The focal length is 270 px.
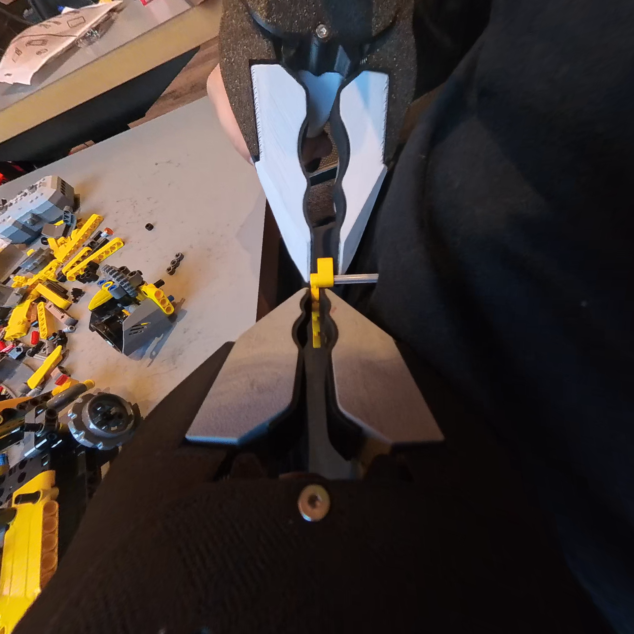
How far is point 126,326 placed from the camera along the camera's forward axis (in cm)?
19.1

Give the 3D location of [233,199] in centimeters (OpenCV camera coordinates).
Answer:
(-8.4, -11.9, 26.9)

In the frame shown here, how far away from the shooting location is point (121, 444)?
173 mm

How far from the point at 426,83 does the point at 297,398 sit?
288 millimetres

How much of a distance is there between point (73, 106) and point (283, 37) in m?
0.513

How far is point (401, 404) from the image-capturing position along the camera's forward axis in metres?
0.073

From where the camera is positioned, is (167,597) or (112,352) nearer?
(167,597)

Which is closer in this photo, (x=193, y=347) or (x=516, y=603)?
(x=516, y=603)

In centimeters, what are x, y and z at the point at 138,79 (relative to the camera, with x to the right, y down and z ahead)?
(-26.5, -35.3, 39.6)

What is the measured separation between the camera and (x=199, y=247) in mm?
253

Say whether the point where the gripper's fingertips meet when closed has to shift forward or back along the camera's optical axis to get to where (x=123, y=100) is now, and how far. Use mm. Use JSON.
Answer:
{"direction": "forward", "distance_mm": 275}

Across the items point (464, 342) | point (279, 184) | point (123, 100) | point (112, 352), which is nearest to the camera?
point (464, 342)

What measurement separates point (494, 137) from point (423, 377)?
0.078 m

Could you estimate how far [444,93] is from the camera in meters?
0.117

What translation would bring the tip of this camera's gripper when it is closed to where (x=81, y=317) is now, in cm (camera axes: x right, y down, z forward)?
(-23.2, 1.6, 11.0)

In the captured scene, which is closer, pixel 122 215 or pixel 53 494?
pixel 53 494

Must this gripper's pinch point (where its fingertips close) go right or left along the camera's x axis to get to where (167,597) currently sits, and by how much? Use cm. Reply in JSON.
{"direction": "left", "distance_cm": 2.2}

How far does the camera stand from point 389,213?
0.116m

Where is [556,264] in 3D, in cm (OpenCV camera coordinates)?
(5.7, -1.3, 6.4)

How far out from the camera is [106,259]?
294mm

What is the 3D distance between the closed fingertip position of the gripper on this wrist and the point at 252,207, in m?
0.150

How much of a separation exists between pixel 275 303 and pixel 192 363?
0.078m

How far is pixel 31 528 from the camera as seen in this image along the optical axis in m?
0.134

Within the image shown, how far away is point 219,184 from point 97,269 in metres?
0.163

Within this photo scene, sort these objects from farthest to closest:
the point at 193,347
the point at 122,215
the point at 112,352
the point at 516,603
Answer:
the point at 122,215
the point at 112,352
the point at 193,347
the point at 516,603

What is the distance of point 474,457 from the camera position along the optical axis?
6.1 centimetres

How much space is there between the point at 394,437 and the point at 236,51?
167 mm
